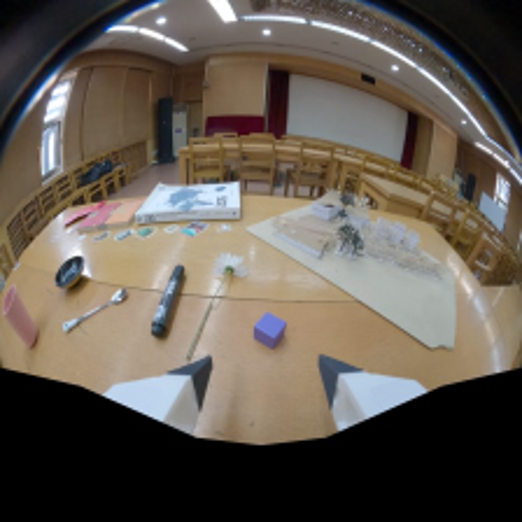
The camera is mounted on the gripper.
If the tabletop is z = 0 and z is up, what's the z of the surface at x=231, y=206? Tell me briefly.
It's 3.3 centimeters up.
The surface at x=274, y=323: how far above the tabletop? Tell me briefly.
Its height is 2.8 centimeters.
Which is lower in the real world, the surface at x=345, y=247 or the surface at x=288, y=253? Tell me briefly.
It's the surface at x=288, y=253.
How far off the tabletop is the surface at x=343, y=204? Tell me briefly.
Its height is 4.7 centimeters.
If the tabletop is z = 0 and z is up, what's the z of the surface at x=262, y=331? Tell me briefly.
Its height is 2.6 centimeters.
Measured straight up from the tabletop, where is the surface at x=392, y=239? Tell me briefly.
Its height is 2.8 centimeters.
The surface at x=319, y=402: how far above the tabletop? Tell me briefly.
Its height is 0.0 centimeters.
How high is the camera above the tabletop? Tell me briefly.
The camera is at 23.2 centimeters.
